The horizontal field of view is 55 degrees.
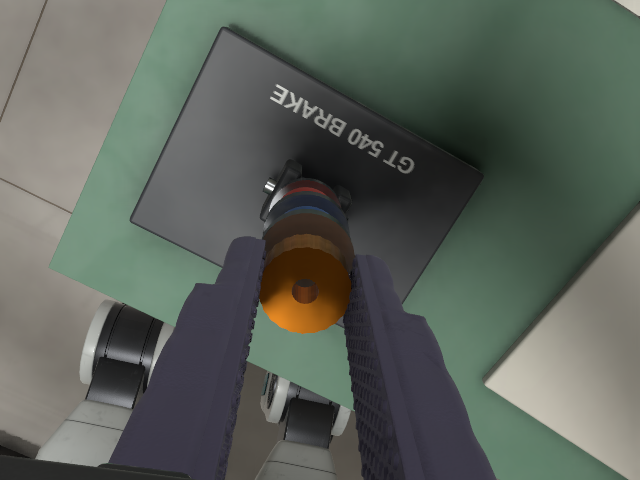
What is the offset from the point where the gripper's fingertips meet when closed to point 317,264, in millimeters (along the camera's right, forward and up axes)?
(4, -13, 5)

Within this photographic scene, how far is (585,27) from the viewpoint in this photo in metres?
0.31

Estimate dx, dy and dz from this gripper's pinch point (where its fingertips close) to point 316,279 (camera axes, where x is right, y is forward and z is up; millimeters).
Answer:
(4, -11, 1)

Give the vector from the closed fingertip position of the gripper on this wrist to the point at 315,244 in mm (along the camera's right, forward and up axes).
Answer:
(4, -10, 12)

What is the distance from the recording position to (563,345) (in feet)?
1.16

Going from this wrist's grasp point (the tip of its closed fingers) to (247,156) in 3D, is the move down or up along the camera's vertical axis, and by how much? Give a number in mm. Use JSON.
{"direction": "up", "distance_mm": 55}

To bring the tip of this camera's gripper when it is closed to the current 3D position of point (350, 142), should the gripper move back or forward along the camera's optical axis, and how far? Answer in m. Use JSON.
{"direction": "forward", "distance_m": 0.097}

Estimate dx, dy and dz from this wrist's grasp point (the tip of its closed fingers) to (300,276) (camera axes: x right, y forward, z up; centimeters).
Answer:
(-0.1, -1.2, 0.2)

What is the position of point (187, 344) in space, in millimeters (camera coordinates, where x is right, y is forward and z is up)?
(-28, 127, -22)

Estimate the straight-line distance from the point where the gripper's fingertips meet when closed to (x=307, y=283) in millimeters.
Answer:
21

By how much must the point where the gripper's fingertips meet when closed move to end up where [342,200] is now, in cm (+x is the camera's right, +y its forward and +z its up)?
(1.6, 8.4, 3.2)

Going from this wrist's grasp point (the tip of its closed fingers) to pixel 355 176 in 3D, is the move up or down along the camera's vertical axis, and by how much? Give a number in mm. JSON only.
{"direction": "up", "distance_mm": 46}

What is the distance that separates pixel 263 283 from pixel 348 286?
0.03 m

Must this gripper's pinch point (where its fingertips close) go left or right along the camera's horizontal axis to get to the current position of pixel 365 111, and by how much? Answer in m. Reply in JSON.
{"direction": "right", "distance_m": 0.027}

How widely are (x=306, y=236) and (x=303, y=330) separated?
0.102 ft

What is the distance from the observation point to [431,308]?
0.35 meters

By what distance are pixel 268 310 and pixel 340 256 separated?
1.16 inches

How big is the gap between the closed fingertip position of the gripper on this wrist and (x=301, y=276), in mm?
12

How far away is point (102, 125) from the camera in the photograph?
1145 millimetres

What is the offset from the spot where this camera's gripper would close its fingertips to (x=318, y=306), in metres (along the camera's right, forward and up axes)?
(0.004, -0.008, -0.008)
